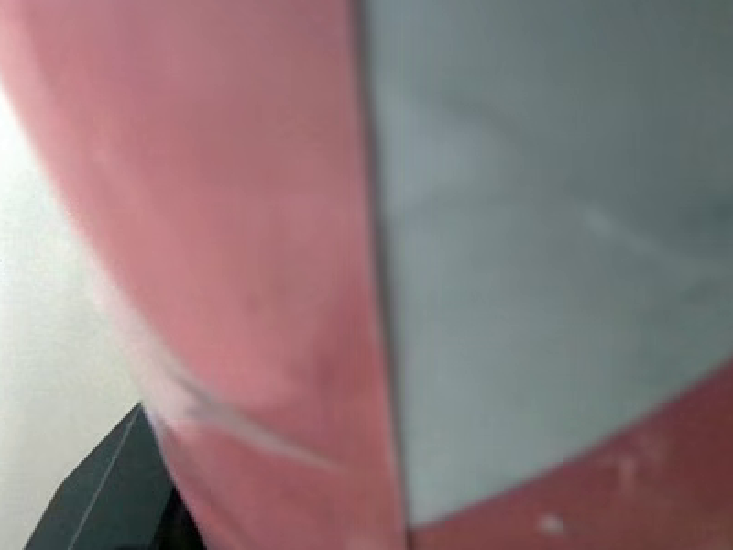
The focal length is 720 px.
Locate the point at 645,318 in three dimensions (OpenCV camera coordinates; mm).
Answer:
(19, 3, 47)

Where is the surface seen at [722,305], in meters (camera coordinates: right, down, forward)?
(0.025, 0.002, 0.047)

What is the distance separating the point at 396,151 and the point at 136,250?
0.084 feet

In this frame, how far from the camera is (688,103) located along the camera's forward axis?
4.2 centimetres

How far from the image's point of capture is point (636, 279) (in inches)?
1.82

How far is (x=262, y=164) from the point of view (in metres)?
0.048

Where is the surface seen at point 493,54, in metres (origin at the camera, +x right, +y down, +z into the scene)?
(0.007, -0.013, 0.041)

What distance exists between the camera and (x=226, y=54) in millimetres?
46

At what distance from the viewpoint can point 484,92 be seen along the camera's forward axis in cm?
4.2

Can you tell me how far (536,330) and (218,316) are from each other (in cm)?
2.4

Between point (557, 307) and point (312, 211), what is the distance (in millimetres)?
17

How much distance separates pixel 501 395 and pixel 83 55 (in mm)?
38

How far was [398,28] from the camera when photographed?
42 millimetres

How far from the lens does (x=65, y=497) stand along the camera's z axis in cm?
6.8

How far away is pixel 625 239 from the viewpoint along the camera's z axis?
45 mm

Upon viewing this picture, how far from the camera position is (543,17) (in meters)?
0.040
